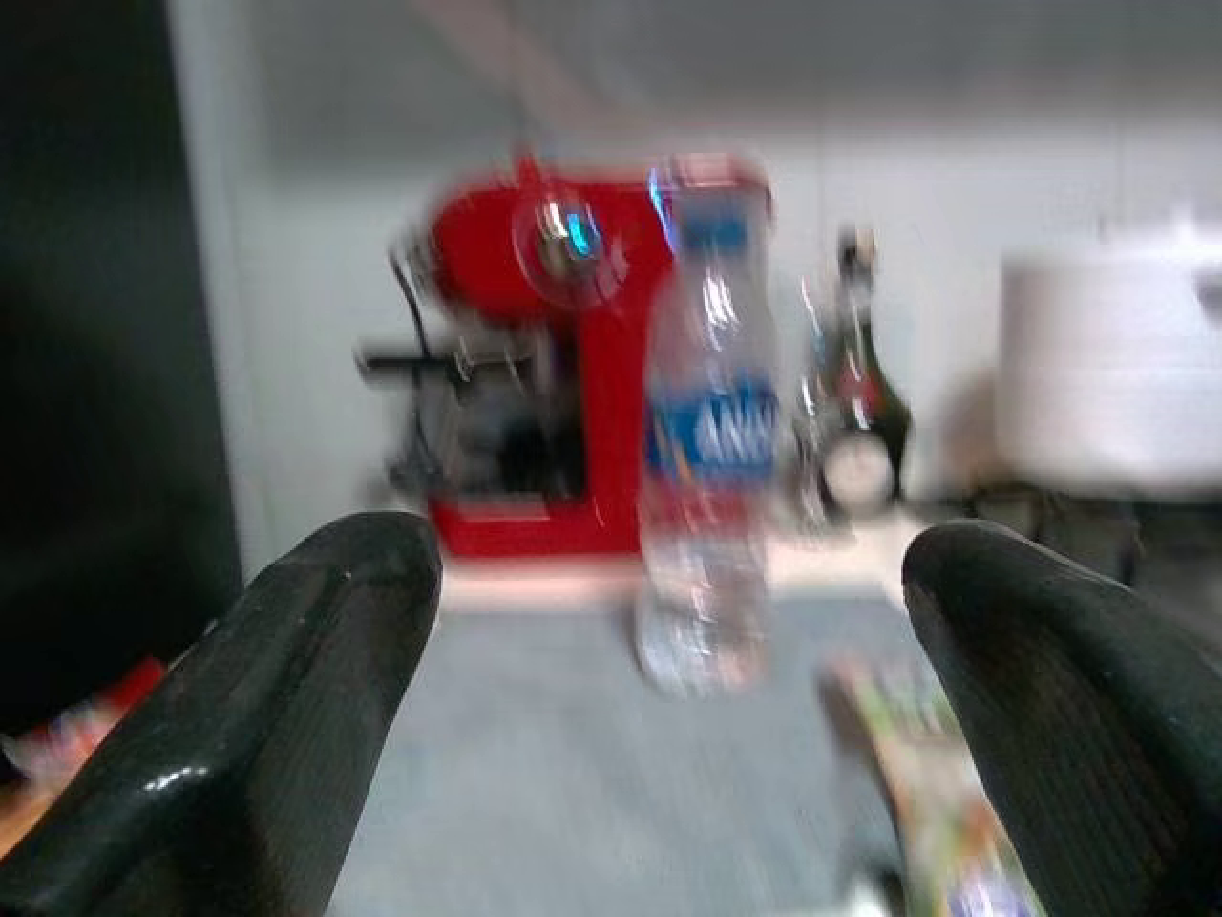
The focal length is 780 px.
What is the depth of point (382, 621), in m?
0.080
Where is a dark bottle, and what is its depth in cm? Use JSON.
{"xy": [863, 457], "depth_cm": 64.2}
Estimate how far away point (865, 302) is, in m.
0.638
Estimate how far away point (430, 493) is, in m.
0.598
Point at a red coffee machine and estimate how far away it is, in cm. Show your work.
Pixel: (545, 262)
Edges: (460, 555), (593, 173)
Size in the image = √((593 − 460)² + (555 − 173)²) = 404 px
Actual size ≈ 27.6 cm
Distance = focal length × actual size / size in the image = 780 × 27.6 / 404 = 53.3 cm
